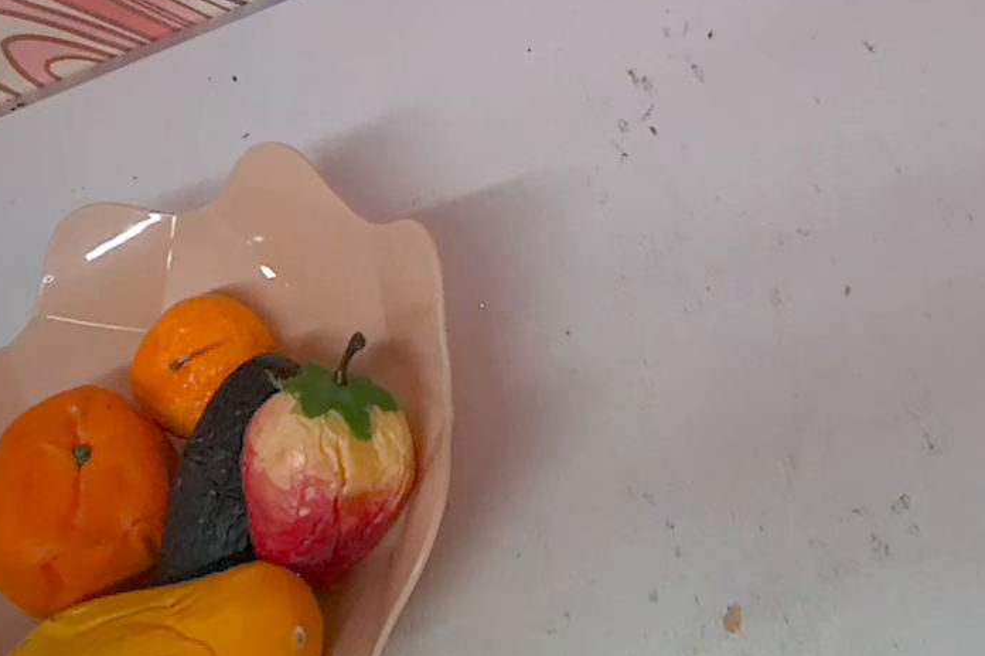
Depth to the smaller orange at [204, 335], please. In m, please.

around 0.377 m

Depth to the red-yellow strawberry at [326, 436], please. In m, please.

around 0.298 m

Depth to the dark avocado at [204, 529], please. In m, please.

around 0.330 m

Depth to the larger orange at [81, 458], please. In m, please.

around 0.341 m

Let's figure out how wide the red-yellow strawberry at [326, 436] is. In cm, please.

around 5.5 cm

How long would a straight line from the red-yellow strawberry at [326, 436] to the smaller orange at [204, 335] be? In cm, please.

around 10.6 cm

